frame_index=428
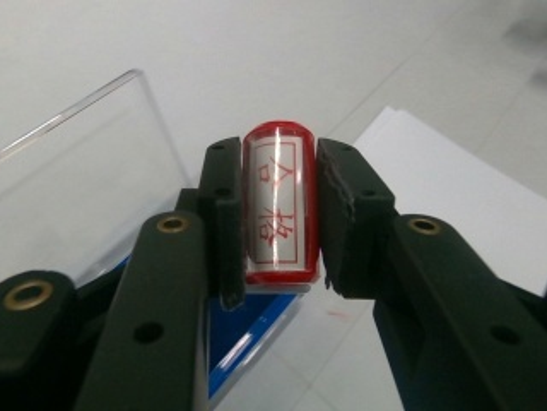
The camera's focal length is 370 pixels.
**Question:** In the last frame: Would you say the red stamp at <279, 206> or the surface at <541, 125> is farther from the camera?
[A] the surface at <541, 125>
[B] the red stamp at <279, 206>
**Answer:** A

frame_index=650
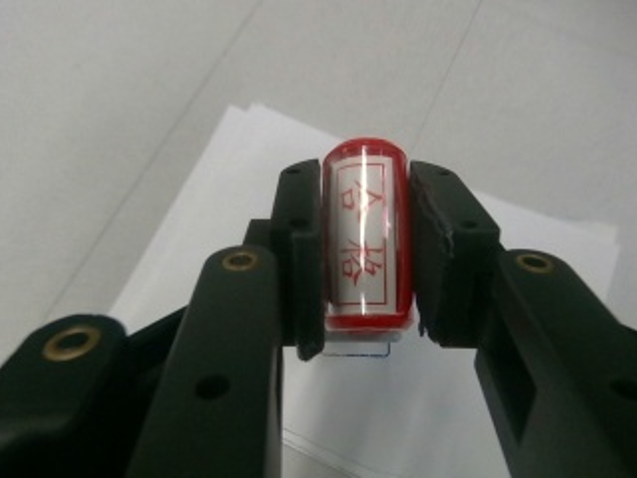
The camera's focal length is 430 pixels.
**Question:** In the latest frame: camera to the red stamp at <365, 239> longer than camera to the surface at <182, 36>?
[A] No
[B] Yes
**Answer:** A

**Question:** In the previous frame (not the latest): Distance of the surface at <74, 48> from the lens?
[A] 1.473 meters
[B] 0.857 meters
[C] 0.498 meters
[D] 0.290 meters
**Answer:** D

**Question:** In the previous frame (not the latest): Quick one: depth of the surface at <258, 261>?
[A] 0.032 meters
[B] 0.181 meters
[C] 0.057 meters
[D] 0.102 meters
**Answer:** D

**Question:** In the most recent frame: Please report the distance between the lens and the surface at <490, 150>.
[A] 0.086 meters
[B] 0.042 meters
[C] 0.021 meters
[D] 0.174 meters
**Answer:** D

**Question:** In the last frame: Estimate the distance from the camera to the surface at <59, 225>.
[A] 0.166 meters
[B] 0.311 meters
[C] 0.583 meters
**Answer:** A

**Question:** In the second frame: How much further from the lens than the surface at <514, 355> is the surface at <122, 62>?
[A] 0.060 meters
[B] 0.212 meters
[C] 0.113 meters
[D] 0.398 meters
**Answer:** C

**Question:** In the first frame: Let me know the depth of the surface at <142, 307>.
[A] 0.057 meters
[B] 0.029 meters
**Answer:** A

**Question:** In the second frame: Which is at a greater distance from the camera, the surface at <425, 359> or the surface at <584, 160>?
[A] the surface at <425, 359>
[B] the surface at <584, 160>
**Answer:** B

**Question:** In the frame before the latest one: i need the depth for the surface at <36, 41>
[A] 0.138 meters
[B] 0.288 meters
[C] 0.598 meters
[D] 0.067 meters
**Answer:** B

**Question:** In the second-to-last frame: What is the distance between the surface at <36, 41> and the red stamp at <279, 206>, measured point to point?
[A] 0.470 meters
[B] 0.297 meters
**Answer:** B

